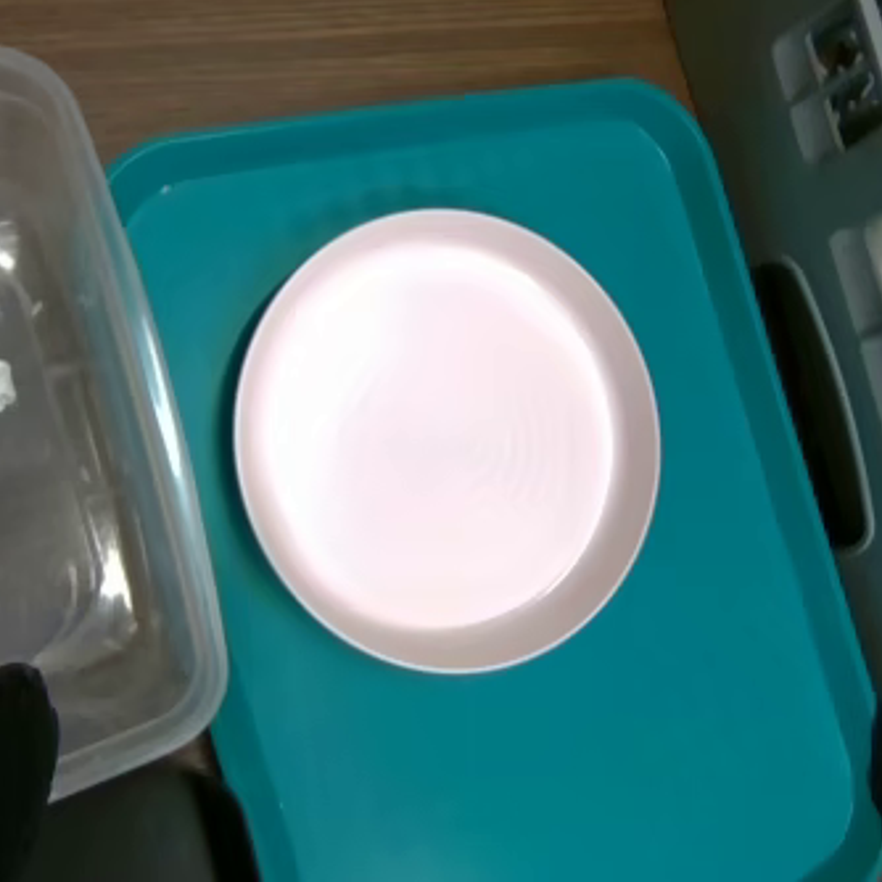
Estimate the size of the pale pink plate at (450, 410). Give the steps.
Real span: about 18.5 cm
Edges: (447, 212), (447, 672)
Span in the image = 672 - 212 = 460 px
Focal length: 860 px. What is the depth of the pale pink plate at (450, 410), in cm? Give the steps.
Distance from the camera = focal length * real span / span in the image = 860 * 18.5 / 460 = 34.6 cm
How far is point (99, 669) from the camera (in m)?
0.294
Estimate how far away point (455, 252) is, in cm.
36.4
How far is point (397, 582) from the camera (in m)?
0.341
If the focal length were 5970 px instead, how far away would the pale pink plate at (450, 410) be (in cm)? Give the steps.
Distance from the camera = focal length * real span / span in the image = 5970 * 18.5 / 460 = 240.1 cm
